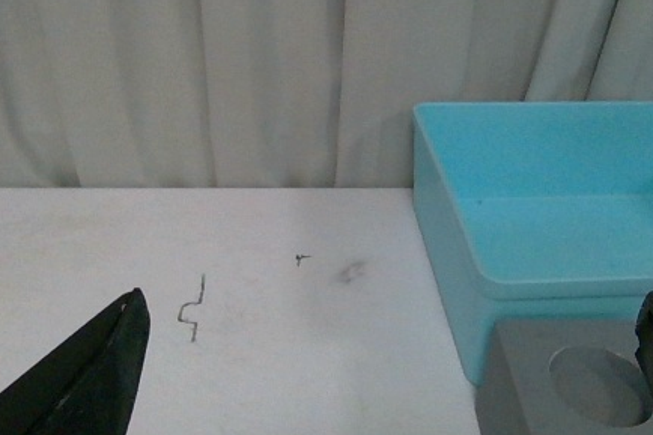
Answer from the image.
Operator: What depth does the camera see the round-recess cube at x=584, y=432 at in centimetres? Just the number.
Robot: 28.0
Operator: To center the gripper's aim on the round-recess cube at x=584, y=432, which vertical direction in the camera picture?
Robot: down
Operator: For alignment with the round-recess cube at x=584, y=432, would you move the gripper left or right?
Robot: right
